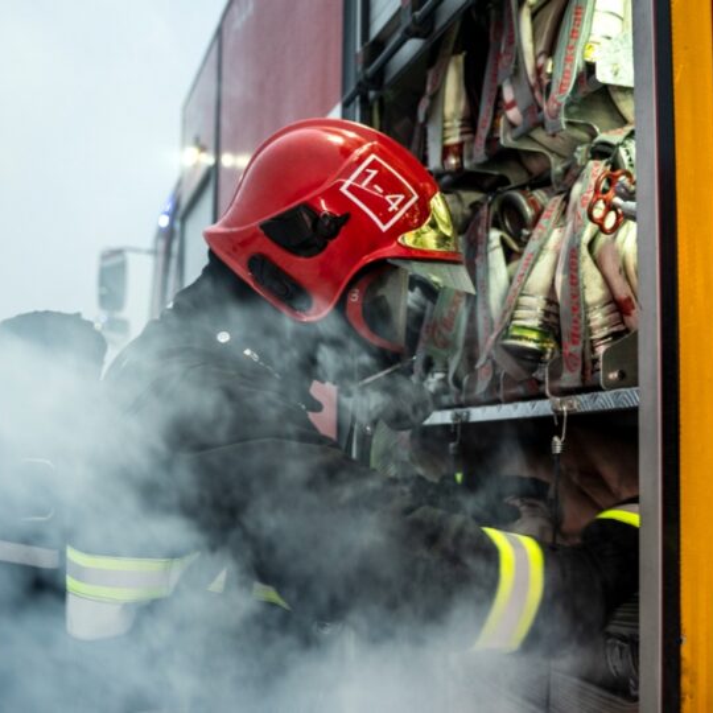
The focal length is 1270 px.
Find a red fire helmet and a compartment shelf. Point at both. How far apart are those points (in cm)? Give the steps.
Red fire helmet: at (334, 217), depth ~ 159.9 cm
Compartment shelf: at (539, 408), depth ~ 166.0 cm
Gap across the image ~ 36.0 cm
Depth gap = 166.0 - 159.9 = 6.1 cm
Total distance = sqrt(gap across the image**2 + depth gap**2) = sqrt(36.0**2 + 6.1**2) = 36.5 cm
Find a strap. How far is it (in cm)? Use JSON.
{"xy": [572, 296], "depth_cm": 163.6}
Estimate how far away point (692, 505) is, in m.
1.212
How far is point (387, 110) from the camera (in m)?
2.244
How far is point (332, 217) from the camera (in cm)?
159.6
